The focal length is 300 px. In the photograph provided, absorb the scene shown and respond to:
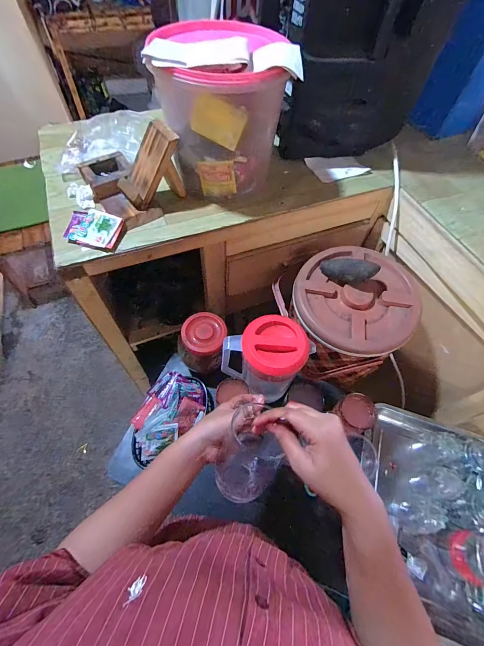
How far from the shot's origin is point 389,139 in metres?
0.704

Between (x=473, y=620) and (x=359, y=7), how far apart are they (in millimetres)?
1119

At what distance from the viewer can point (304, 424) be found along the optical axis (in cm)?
30.2

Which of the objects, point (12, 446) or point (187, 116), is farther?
point (12, 446)

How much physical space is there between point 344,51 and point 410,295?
1.639ft

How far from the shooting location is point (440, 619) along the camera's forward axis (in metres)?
0.557

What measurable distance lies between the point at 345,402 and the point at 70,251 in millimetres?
629

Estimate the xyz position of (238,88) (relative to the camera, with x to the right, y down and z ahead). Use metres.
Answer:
(-0.006, -0.382, 0.483)

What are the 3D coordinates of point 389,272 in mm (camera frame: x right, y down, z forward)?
(337, -116, 674)

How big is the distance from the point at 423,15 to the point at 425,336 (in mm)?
673

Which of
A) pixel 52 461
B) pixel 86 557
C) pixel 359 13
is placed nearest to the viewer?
pixel 86 557

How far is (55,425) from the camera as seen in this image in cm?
139.2

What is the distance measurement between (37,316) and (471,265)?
1963 millimetres

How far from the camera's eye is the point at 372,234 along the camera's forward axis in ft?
2.757

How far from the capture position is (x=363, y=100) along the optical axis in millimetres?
621

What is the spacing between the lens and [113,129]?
0.653 m

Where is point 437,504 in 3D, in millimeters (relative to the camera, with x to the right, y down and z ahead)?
(366, 340, 555)

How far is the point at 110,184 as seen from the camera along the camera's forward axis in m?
0.629

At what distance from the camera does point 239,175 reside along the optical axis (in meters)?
0.611

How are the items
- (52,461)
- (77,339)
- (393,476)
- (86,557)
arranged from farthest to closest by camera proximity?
(77,339) > (52,461) > (393,476) > (86,557)

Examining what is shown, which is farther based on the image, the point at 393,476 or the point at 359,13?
the point at 393,476

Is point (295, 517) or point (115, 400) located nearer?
point (295, 517)

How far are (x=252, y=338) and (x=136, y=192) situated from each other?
0.377 m
